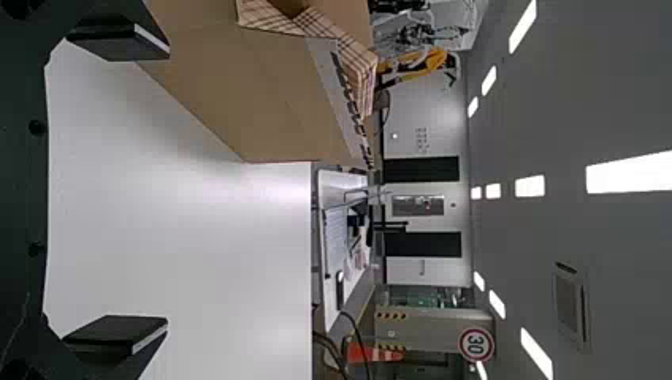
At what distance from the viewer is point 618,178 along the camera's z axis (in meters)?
2.802

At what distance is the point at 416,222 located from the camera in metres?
10.386

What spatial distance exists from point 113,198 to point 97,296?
7.7cm

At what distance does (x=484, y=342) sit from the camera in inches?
178.06

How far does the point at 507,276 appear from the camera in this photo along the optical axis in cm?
629.8

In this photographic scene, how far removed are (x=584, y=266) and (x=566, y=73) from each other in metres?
2.127

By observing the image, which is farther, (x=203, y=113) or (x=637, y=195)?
(x=637, y=195)

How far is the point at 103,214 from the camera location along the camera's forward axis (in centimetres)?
26.9

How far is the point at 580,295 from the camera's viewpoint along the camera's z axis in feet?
11.623

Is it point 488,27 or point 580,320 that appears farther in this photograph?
point 488,27

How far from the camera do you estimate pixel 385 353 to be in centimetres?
471.0

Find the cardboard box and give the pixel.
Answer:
[262, 95]

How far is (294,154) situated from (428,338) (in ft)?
27.109

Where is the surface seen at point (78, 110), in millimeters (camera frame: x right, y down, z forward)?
(-191, -58, 252)

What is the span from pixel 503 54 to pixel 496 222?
10.733 ft

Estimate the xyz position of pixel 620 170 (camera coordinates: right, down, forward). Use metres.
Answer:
(2.328, -0.152, 2.783)

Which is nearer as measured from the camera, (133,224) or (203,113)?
(133,224)

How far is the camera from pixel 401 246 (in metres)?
10.430
